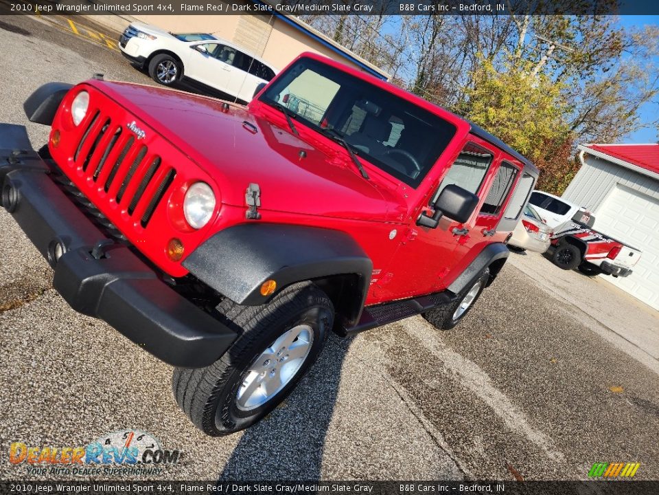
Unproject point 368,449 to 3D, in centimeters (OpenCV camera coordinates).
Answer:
(24, 125, 286)

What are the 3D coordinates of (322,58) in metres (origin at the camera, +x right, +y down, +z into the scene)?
(-0.06, -1.52, 3.73)

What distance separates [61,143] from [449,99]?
30.7m

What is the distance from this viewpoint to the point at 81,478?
2.03m

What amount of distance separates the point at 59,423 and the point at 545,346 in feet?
18.3

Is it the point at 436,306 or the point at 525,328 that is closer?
the point at 436,306

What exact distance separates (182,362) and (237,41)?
70.3 ft

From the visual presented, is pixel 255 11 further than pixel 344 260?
Yes

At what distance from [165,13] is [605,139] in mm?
27334

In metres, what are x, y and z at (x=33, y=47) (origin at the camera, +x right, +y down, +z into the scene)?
(-6.02, -4.07, 9.41)

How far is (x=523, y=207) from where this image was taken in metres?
5.41

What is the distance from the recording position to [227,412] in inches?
92.2

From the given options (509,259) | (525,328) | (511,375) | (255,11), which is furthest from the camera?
(255,11)

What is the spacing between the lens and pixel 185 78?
11594mm

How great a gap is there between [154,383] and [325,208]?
1.43m

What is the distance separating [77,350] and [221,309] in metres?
1.15

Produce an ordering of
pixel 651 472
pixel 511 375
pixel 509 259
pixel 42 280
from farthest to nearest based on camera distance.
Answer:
pixel 509 259 → pixel 511 375 → pixel 651 472 → pixel 42 280

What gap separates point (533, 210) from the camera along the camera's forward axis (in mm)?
12617

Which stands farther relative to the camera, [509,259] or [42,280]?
[509,259]

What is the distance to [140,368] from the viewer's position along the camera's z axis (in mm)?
2738

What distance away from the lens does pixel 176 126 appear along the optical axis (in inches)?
91.7

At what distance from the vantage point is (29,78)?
7160mm

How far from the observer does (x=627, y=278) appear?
550 inches
